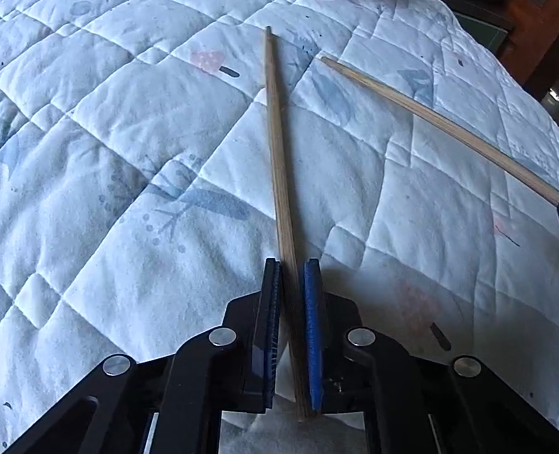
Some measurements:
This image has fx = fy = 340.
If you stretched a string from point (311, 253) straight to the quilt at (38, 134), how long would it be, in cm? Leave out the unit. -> 14.1
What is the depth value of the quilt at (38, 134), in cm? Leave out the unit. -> 13.4
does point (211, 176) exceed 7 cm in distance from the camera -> Yes.
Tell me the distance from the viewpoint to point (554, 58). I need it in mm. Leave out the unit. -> 732
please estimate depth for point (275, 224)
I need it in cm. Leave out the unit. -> 14.3
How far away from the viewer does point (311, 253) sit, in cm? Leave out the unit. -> 14.1
